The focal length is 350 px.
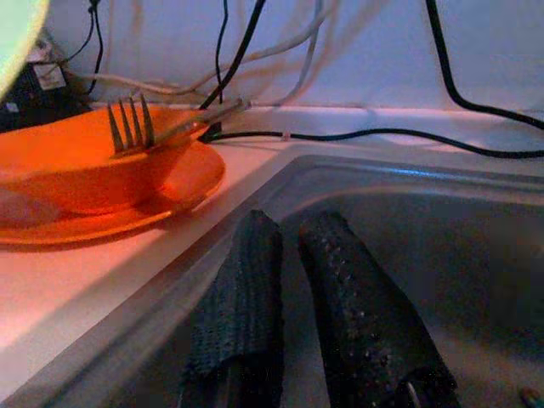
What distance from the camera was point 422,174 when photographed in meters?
0.29

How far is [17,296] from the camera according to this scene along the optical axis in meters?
0.20

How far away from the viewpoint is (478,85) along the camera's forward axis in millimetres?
302

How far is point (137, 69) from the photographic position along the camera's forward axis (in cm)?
48.1

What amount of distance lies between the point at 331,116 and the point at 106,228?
0.26 metres

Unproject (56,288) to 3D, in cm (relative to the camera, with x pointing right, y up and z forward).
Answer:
(-12.5, -5.3, 19.9)

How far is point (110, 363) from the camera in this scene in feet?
0.48

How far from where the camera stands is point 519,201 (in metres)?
0.25

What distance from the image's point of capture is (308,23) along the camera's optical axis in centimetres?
34.3

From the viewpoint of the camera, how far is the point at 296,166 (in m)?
0.33

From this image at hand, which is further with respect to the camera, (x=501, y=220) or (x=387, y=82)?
(x=387, y=82)

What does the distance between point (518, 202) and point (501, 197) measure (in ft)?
0.04

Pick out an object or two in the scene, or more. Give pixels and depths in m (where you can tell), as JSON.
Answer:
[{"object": "fork", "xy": [148, 122]}, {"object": "orange plate", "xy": [183, 183], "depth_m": 0.297}]

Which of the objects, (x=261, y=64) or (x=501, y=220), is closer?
(x=501, y=220)

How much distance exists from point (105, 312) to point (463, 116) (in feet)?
1.08

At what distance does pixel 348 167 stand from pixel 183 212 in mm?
152

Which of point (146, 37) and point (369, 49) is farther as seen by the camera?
point (146, 37)

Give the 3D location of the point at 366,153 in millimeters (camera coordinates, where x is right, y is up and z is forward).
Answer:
(96, 45, 339)
